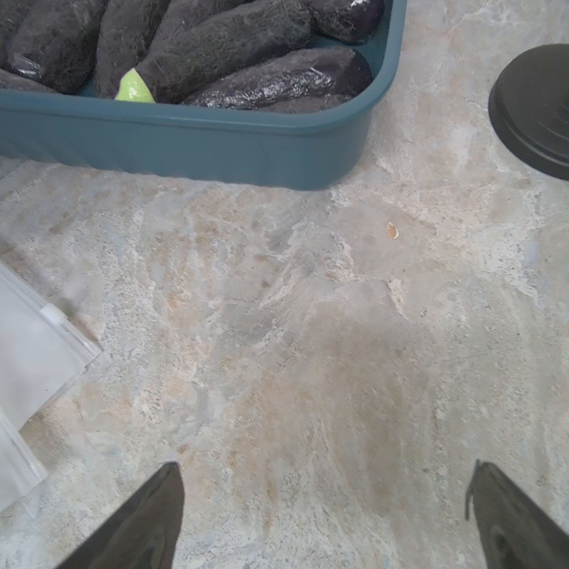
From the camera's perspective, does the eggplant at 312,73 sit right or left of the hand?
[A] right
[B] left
B
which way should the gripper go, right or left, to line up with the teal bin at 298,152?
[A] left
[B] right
A
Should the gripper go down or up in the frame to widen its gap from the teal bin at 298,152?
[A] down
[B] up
A
